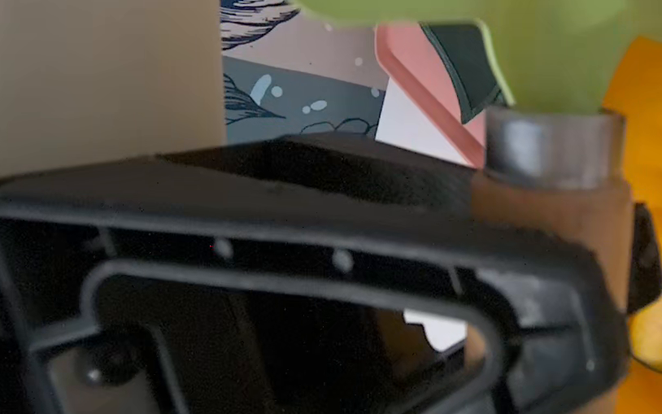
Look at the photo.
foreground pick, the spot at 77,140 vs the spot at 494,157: The spot at 494,157
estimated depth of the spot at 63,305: 8.6 centimetres
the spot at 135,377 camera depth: 8.8 centimetres
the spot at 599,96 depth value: 6.5 centimetres
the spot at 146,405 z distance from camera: 8.9 centimetres
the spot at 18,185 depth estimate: 8.6 centimetres
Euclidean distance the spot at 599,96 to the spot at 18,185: 7.6 centimetres
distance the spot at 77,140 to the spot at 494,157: 7.3 centimetres
